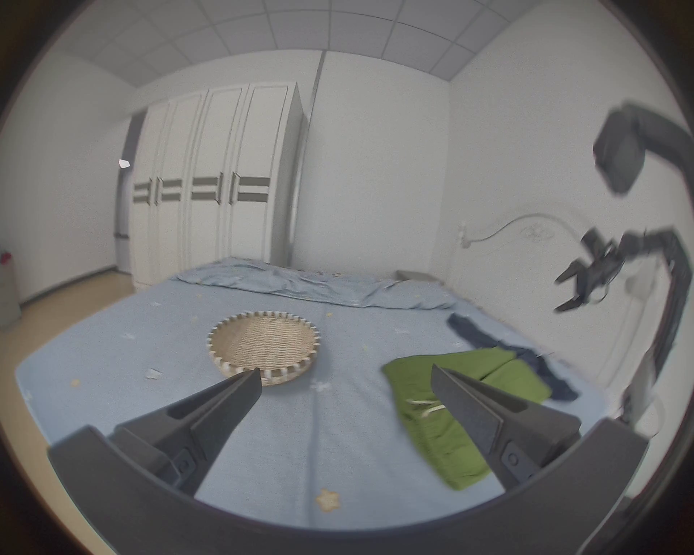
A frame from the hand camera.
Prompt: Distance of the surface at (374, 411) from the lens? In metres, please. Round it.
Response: Approximately 0.34 metres.

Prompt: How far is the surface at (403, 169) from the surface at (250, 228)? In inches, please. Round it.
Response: 62 inches

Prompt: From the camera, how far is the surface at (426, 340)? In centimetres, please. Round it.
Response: Looks like 67 centimetres.

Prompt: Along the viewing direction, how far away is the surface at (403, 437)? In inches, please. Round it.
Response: Roughly 11 inches from the viewpoint.

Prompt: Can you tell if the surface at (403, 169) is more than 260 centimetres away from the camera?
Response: no

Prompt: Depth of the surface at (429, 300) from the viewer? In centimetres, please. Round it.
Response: Roughly 100 centimetres.

